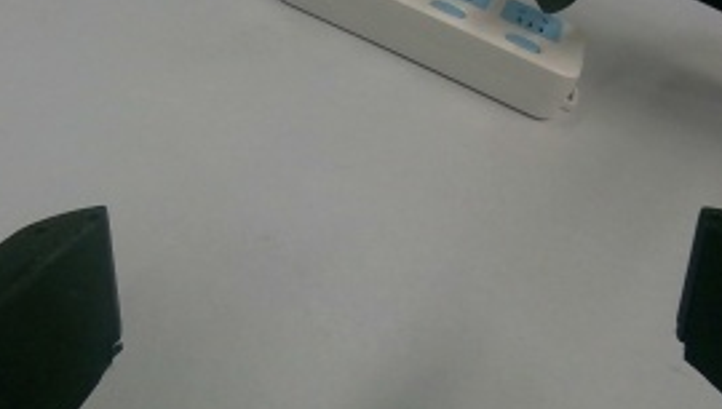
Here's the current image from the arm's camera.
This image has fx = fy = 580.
Report the depth value at the spot at pixel (397, 236). [millimetres] Use a full sentence.
Answer:
The image puts the spot at pixel (397, 236) at a depth of 217 mm.
How far does the spot at pixel (108, 38) lie from the point of view of this shot, in millimetres? Use a full sentence.
Answer:
The distance between the lens and the spot at pixel (108, 38) is 251 mm.
Depth of the spot at pixel (405, 319) from the viewer, in millimetres? Use a full sentence.
Answer:
The camera is separated from the spot at pixel (405, 319) by 193 mm.
Estimate the camera's range to the spot at pixel (383, 167). [millimetres] Use a full sentence.
Answer:
By my estimate, the spot at pixel (383, 167) is 243 mm from the camera.
